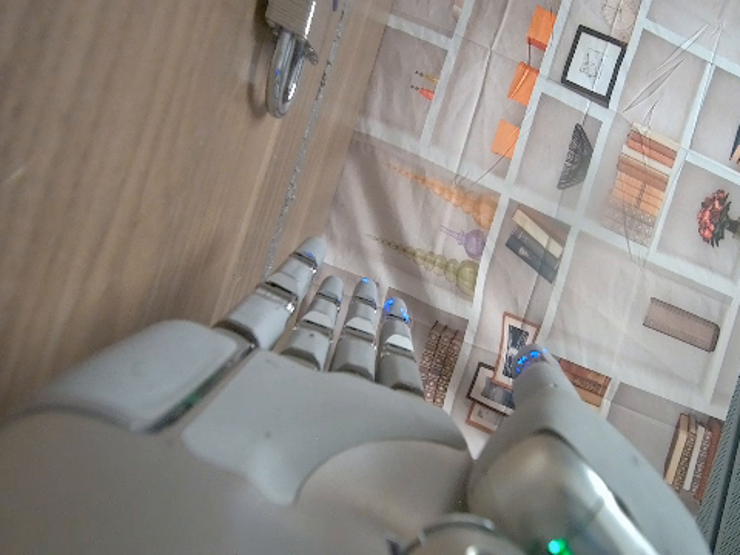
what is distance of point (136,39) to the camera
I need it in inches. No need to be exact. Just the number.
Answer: 4
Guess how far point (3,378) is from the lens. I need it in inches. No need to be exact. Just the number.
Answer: 4
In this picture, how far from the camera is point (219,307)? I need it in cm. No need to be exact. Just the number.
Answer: 24
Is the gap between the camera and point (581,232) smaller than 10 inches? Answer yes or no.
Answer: no
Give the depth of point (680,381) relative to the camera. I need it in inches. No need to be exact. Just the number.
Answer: 23
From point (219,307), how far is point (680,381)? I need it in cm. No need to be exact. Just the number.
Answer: 79
